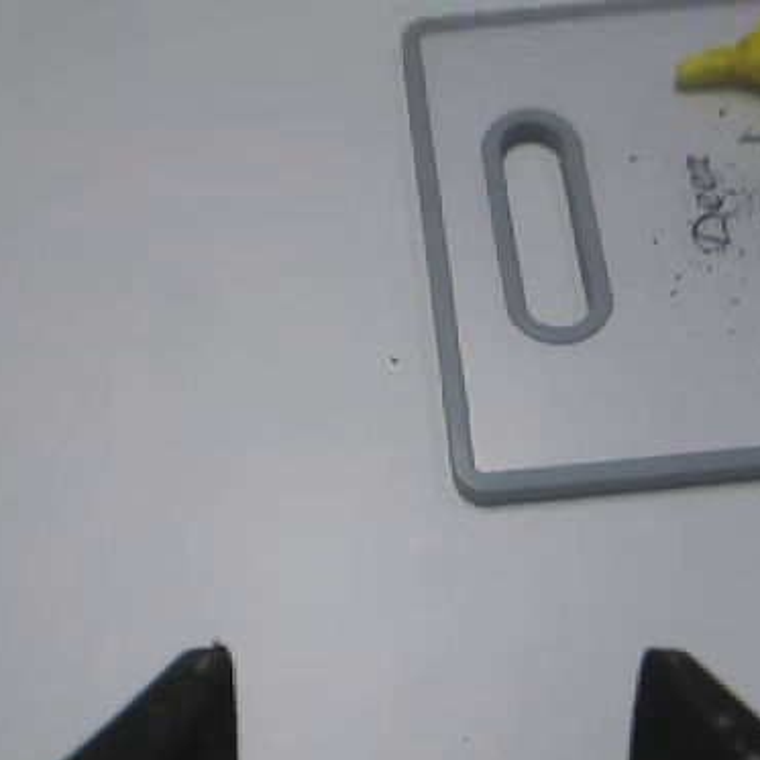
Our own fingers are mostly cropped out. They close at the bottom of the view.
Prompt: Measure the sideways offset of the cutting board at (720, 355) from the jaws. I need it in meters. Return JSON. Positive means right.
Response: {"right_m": 0.107}

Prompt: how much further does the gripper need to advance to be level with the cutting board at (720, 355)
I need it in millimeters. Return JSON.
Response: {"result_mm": 256}

